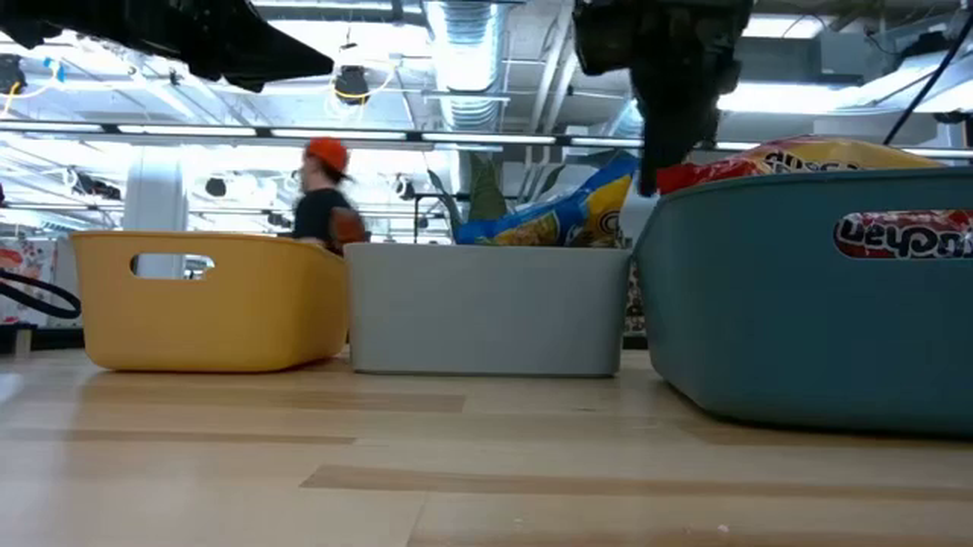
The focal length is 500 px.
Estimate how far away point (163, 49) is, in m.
0.288
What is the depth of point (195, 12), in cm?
31.9
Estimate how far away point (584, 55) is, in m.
0.364
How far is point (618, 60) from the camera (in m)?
0.370
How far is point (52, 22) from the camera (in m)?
0.343
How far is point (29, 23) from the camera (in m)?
0.347
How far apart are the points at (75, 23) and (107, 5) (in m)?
0.032
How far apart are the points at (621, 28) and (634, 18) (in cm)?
6.2
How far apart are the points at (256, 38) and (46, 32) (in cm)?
17.7
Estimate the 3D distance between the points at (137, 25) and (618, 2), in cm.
28.5
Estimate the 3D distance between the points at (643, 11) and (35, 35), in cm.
41.9
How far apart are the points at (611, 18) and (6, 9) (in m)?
0.400
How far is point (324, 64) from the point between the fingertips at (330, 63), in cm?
0.7
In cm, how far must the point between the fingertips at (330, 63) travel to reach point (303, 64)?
2.1
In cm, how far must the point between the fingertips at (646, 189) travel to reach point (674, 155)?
2.8
